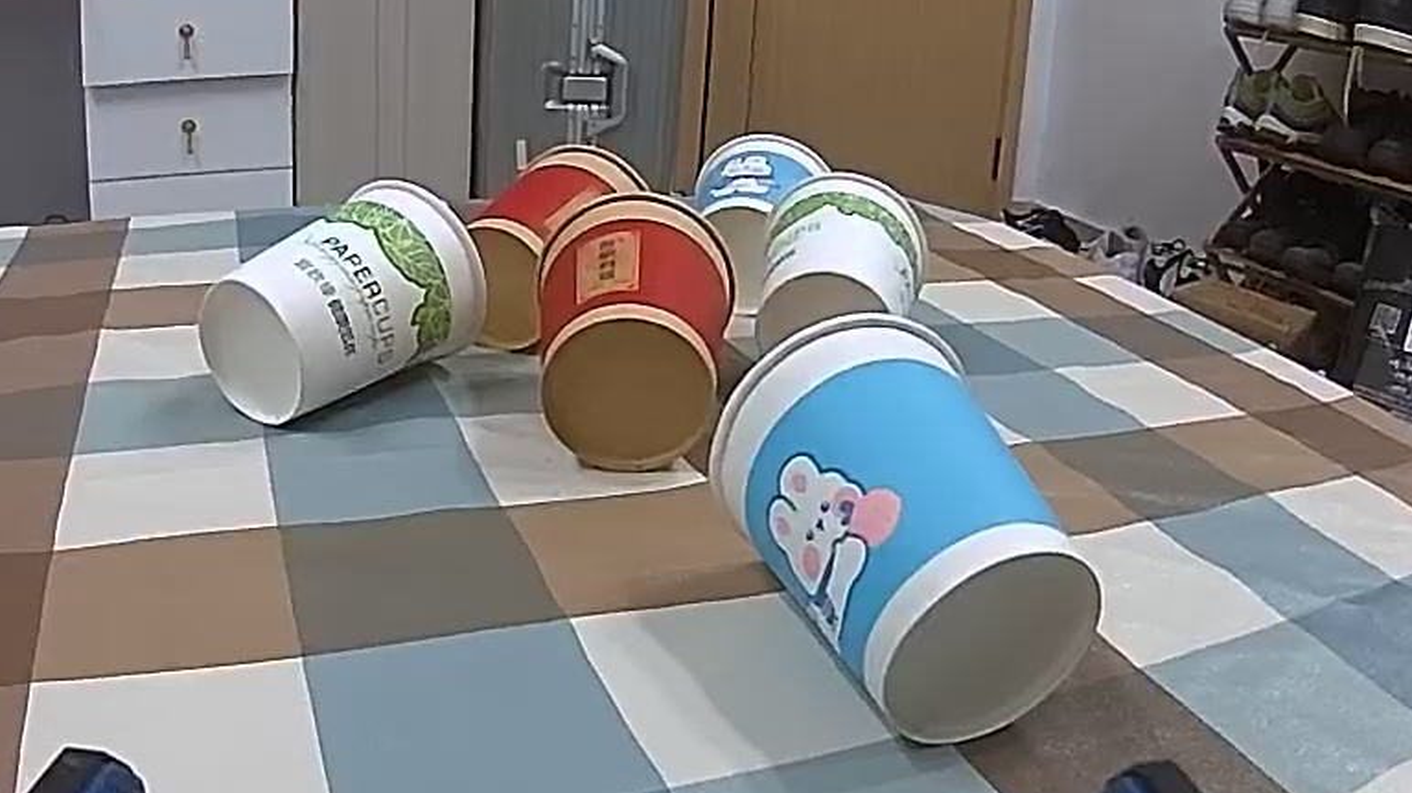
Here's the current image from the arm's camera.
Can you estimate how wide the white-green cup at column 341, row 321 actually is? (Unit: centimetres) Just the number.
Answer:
5.9
